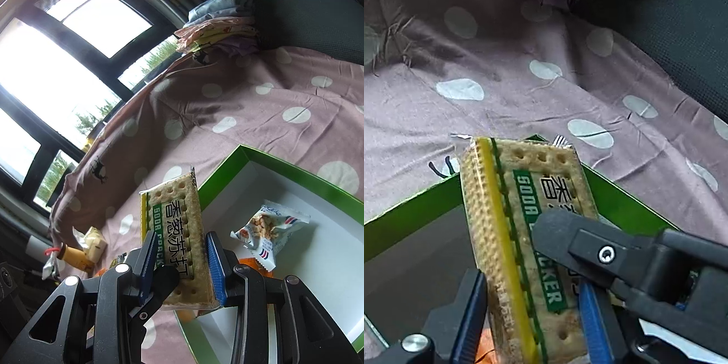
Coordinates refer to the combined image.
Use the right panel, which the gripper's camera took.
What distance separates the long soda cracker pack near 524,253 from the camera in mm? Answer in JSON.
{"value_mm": 119}
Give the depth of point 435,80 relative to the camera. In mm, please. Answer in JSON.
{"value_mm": 472}
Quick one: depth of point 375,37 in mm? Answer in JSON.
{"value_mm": 455}
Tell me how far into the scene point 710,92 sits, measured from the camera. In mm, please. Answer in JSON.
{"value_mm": 608}
